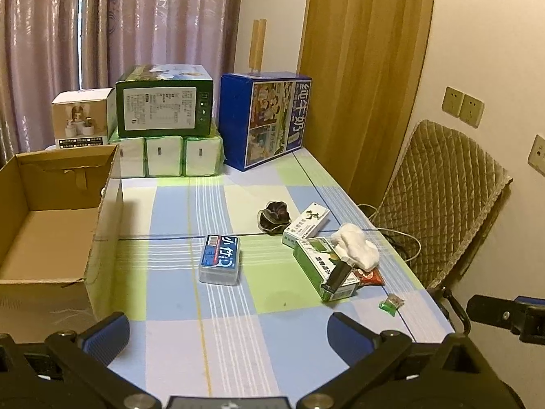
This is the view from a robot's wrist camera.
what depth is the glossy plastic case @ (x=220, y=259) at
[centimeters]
43.6 cm
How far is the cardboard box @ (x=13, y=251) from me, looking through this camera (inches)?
17.1 in
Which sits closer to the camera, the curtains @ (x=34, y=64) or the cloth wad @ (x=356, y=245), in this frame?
the cloth wad
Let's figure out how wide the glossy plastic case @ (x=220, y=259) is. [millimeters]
55 mm
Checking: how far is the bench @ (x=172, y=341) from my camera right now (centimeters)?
35.4 cm
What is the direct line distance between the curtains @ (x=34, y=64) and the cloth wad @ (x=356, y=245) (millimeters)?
1726 mm
